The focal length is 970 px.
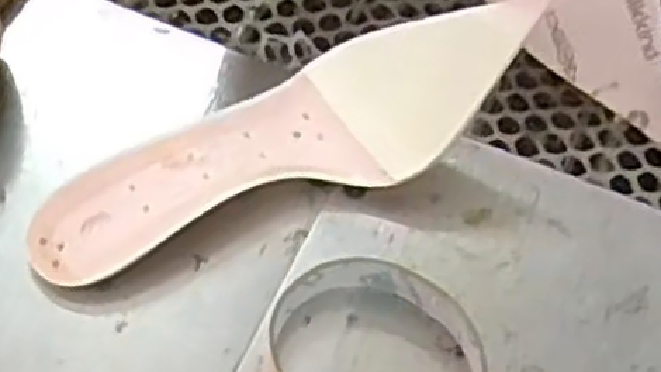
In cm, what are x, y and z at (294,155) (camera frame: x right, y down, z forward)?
(-1.5, -1.3, 41.7)

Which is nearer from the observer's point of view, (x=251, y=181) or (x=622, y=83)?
(x=251, y=181)

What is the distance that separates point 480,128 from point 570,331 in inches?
4.63

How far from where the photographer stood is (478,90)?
0.400 meters

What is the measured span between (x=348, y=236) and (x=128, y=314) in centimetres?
9.6

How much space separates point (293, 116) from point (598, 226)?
0.466 feet

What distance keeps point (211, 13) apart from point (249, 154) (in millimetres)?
117

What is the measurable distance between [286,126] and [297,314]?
0.089 meters

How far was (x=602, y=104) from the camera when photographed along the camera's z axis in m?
0.460

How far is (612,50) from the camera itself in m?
0.453

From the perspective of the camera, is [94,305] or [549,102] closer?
[94,305]

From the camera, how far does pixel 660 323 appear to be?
15.45 inches

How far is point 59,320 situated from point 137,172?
0.222 feet

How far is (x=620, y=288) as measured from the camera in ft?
1.320

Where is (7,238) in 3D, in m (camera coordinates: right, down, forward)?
(-0.134, 0.022, 0.398)

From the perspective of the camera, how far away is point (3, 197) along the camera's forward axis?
0.411m

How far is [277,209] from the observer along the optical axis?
0.417 metres

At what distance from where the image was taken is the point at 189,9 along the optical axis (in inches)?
19.67

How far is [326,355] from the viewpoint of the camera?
38.3 centimetres

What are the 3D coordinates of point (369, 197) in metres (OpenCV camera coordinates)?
(0.017, 0.005, 0.422)
